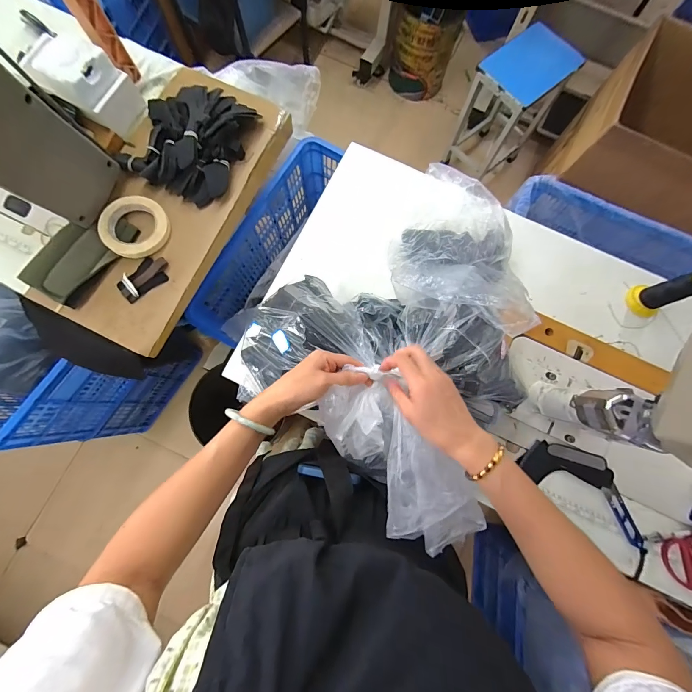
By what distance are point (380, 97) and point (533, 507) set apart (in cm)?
178.8

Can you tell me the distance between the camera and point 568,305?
2.137 ft

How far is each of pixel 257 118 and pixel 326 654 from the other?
78.4cm

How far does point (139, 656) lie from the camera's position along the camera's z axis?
0.745 ft

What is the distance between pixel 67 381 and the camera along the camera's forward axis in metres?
0.77

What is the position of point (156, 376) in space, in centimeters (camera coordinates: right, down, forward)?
(-63.7, 10.3, 108.2)

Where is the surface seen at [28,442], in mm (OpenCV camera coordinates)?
(-753, 230, 764)

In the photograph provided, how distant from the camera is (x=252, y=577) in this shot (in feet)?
0.74

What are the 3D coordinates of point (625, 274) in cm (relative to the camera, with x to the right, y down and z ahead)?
(54.3, -14.0, 62.6)

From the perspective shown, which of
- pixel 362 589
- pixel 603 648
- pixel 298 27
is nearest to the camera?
pixel 362 589

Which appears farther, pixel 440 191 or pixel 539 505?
pixel 440 191

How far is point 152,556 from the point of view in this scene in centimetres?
29.9

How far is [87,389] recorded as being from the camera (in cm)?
84.4

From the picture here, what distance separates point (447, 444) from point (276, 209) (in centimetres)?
78.8

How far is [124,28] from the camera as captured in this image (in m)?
1.11

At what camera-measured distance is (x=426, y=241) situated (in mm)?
493

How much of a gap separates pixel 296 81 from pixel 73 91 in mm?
520

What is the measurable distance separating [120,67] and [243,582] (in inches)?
32.92

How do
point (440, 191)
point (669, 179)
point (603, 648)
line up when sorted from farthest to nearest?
point (669, 179), point (440, 191), point (603, 648)

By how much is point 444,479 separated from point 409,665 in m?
0.20

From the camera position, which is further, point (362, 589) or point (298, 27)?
point (298, 27)

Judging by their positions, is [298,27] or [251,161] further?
[298,27]

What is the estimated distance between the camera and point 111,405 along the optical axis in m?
0.96
